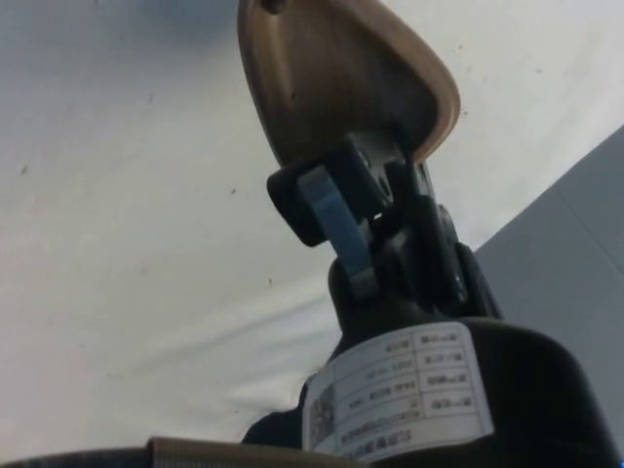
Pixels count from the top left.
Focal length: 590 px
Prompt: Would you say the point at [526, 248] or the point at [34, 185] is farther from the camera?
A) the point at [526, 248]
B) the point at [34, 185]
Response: A

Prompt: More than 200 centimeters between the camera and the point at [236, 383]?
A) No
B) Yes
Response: A

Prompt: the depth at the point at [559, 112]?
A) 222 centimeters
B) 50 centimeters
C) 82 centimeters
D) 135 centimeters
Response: B

